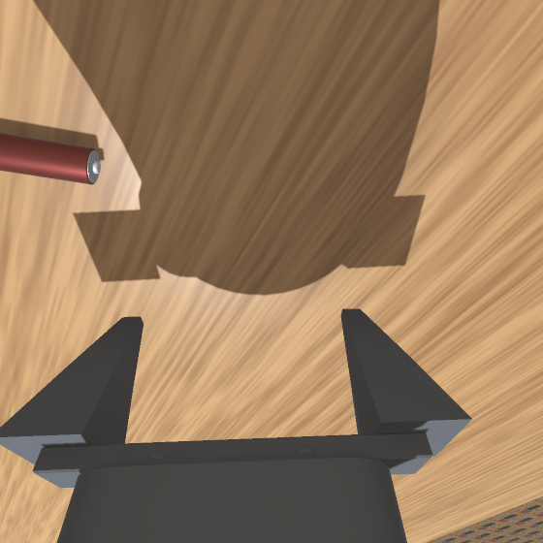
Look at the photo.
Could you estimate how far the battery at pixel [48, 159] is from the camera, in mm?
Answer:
96 mm
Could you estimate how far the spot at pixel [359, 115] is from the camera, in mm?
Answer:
102 mm
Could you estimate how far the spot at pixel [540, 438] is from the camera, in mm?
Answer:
241 mm
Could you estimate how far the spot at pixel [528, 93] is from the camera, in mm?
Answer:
101 mm
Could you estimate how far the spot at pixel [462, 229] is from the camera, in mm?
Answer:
129 mm
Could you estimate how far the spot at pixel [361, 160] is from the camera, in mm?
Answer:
111 mm
